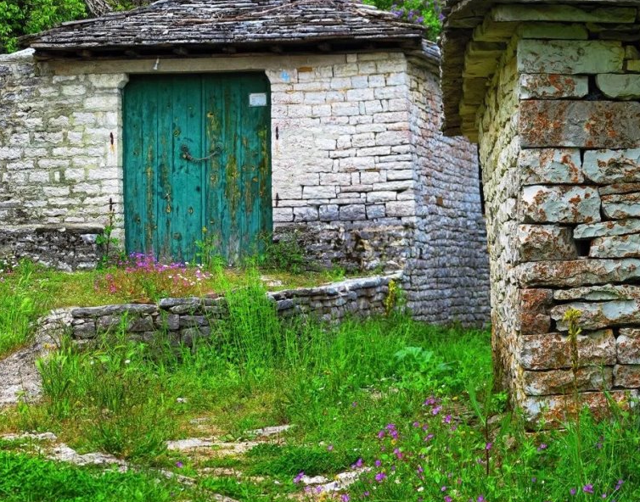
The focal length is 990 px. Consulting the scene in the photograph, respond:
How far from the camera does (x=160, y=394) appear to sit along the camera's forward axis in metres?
6.87

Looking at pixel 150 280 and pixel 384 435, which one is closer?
pixel 384 435

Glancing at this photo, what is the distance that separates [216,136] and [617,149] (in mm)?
7317

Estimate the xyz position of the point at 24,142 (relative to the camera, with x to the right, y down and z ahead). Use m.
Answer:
(-3.53, -1.30, 11.62)

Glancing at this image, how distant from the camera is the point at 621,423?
15.3 feet

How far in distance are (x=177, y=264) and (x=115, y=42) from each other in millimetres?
2831

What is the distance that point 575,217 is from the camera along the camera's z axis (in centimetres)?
500

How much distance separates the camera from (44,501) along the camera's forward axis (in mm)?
4423

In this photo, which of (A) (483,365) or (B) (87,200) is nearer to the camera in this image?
(A) (483,365)

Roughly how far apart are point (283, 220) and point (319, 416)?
5.44m

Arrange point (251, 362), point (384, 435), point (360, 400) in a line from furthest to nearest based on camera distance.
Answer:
point (251, 362) > point (360, 400) > point (384, 435)

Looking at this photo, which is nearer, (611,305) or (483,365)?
(611,305)

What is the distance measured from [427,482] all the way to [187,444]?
7.05ft

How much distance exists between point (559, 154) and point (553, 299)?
717mm

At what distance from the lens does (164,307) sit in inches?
331

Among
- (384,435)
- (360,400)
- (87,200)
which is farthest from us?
(87,200)

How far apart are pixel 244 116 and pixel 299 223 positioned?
4.75ft

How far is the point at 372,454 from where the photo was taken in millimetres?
5194

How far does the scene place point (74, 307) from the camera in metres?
8.43

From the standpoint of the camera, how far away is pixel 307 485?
5.00 meters

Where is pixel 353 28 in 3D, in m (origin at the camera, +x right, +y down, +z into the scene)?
(0.38, -2.52, 11.16)

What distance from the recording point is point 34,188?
11.6 metres

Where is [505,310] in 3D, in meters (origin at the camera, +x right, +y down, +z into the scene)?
(1.12, 0.36, 6.13)
